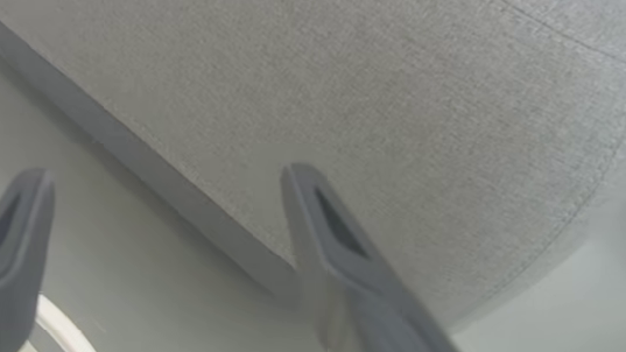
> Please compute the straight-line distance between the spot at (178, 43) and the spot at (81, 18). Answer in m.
0.094 meters.
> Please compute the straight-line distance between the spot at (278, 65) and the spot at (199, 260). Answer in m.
0.260 meters.
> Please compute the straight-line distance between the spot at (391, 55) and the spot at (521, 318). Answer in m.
0.426 meters.
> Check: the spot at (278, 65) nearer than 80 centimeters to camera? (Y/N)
Y.
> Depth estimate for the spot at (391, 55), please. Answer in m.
0.326 meters.
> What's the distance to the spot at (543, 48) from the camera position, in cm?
31.6 centimeters.
